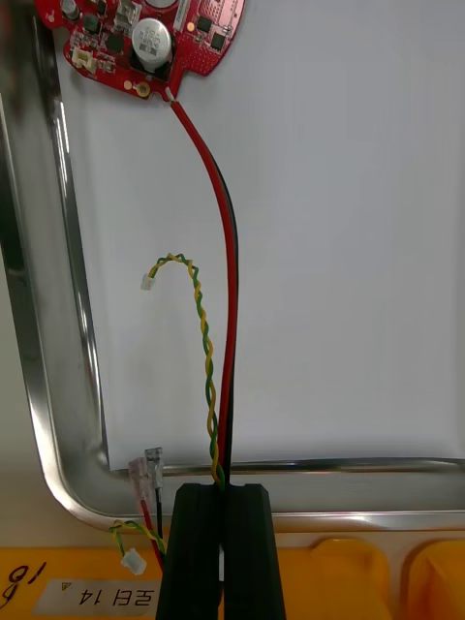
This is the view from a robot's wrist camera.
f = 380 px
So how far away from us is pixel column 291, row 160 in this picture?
18.0cm

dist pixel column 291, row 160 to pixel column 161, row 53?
7.1cm

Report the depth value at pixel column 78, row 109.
18.0cm

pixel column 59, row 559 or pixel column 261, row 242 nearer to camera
Pixel column 261, row 242

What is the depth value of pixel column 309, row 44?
16.9cm

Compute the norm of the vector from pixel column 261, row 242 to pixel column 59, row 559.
22.0cm

